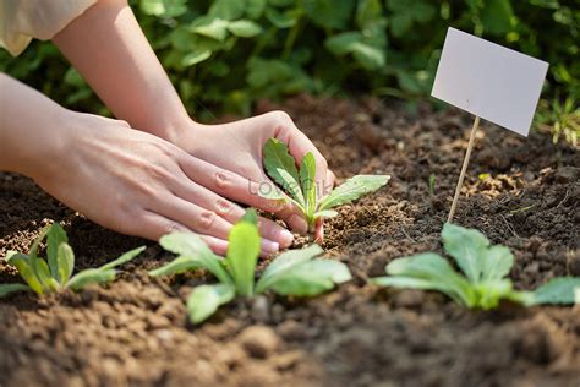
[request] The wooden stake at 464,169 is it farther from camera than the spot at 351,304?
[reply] yes
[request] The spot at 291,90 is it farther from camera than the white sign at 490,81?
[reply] yes
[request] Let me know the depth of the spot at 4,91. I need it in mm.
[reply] 800
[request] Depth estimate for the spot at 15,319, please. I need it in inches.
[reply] 29
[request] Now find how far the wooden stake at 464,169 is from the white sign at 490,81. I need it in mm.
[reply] 73
